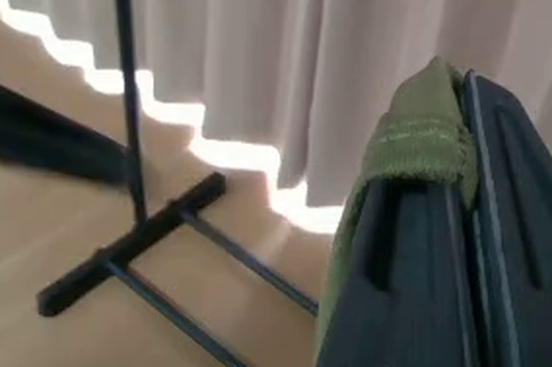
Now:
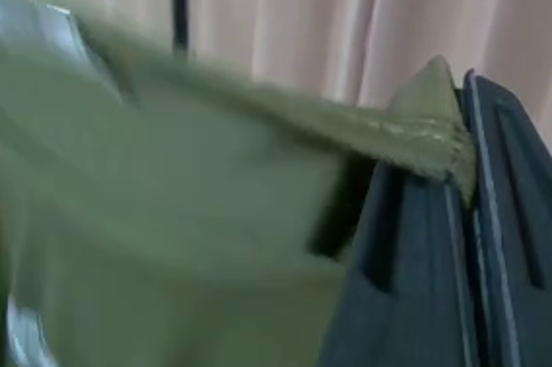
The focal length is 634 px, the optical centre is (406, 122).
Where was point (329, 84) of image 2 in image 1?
[283, 59]
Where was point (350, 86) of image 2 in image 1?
[305, 61]
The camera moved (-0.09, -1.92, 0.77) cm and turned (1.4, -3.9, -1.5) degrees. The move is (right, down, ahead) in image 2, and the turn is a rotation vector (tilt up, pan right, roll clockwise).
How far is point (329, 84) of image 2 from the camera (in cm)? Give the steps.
In image 1: (283, 59)
Lens distortion: small
Corrected for the turn = (283, 59) rotated by (-1.4, 3.9, 1.5) degrees = (329, 73)
Disparity in y = 73 - 84 = -11 px
Pixels from centre = 73 - 122 = -49 px
Depth = (focal length * move down - pixels from centre * move ahead) / disparity = (634 * (-1.92) - (-49) * 0.77) / (-11) = (-1217.28 - (-37.73)) / (-11) = -1179.55 / (-11) = 107.2 cm
